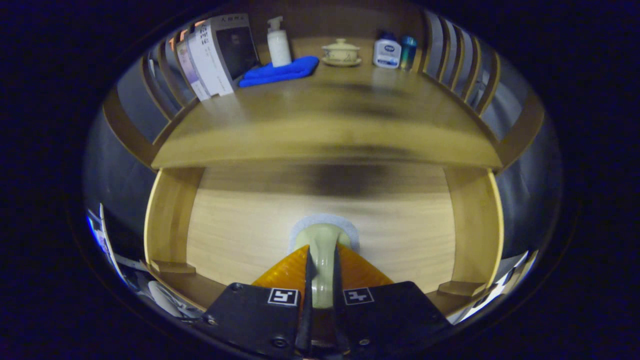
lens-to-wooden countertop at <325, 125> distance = 0.149 m.
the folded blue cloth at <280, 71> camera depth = 0.209 m.
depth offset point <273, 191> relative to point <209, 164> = 0.094 m.
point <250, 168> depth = 0.254 m.
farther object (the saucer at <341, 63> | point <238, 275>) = The saucer at <341, 63>.
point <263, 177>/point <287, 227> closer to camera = Point <287, 227>.
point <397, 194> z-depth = 0.215 m.
